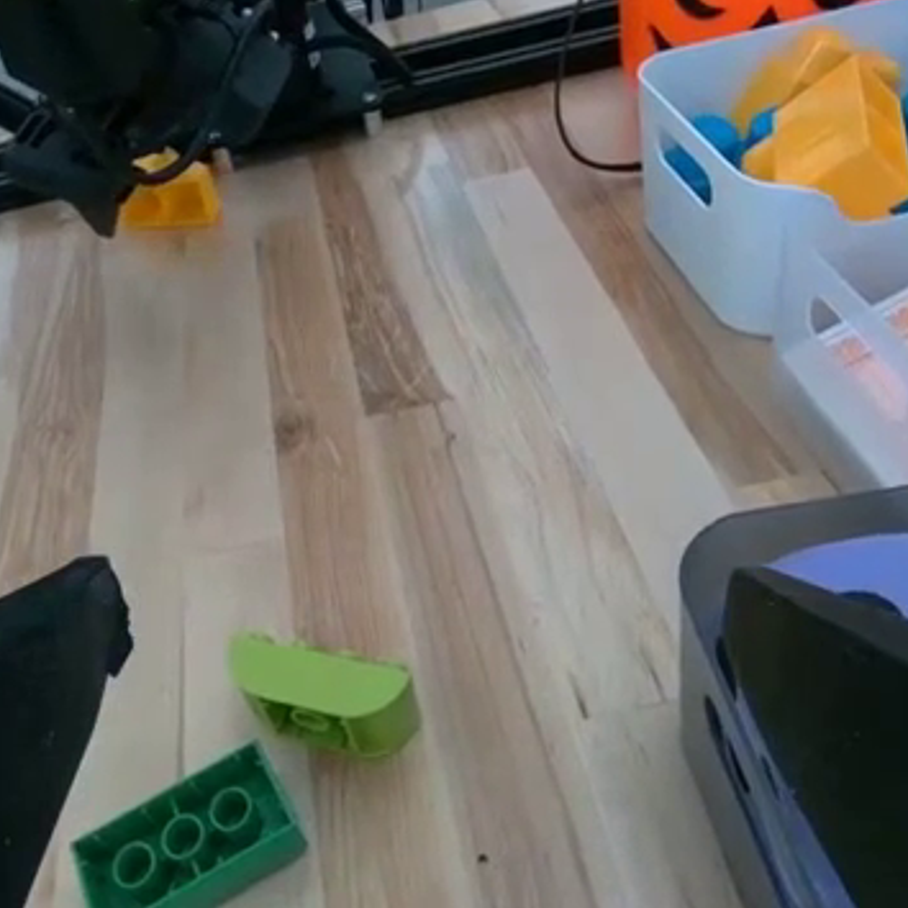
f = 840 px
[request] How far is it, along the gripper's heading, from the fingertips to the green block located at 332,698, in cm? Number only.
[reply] 12.4
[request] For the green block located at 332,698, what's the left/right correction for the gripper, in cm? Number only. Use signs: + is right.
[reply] -1.5
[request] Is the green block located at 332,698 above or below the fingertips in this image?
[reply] below
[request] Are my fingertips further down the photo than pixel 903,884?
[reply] no
